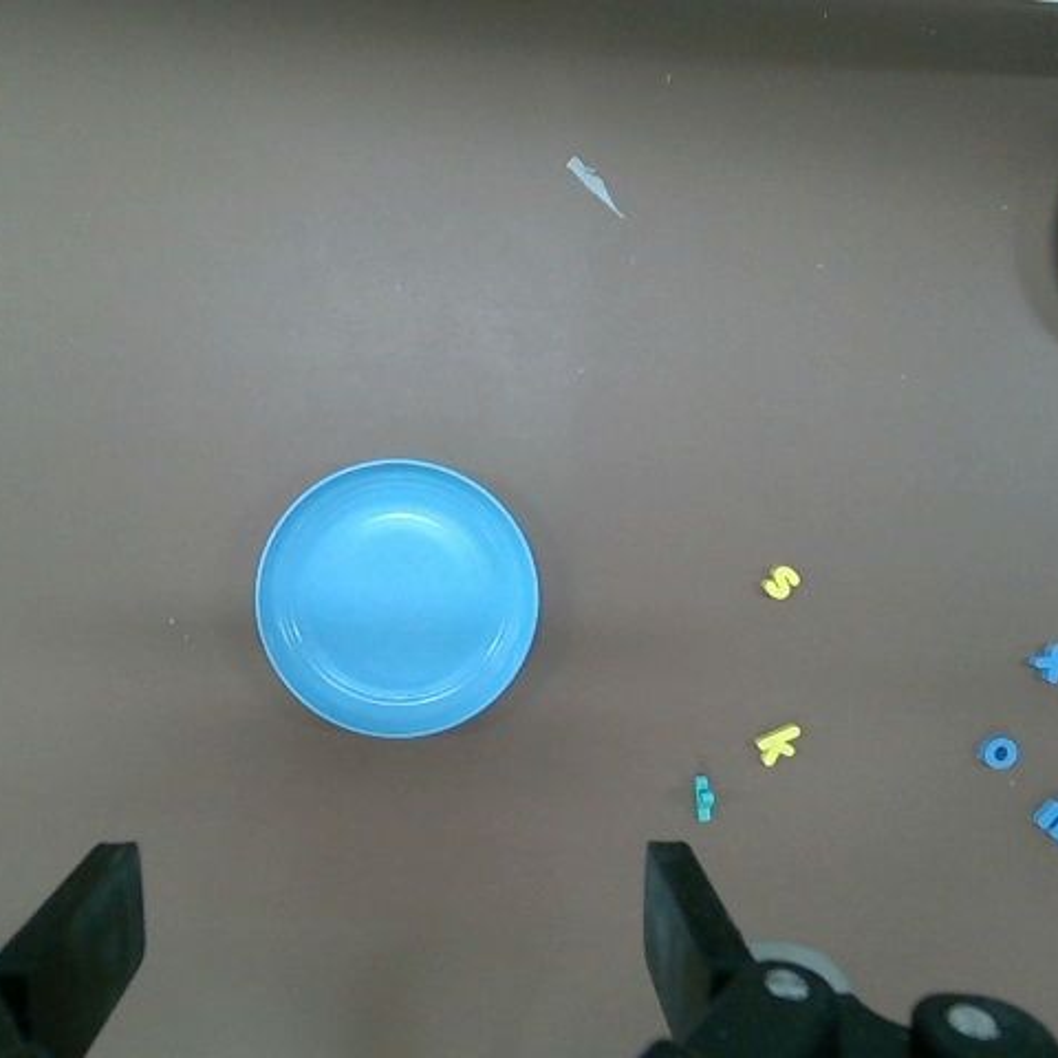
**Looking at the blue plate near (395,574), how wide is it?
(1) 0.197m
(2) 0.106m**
(1)

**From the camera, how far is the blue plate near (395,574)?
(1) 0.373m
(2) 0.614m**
(2)

